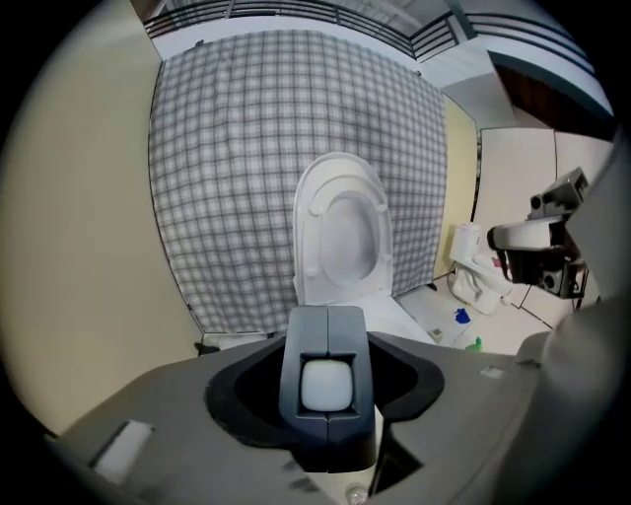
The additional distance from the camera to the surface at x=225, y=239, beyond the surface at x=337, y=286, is 12.7 centimeters.
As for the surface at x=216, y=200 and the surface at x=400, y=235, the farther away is the surface at x=400, y=235.
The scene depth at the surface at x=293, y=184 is 60.0 centimeters.
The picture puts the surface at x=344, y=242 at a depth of 53.0 centimeters.
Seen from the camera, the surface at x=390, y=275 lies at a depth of 55.6 centimeters.
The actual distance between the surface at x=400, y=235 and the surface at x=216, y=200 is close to 104.4 centimeters.
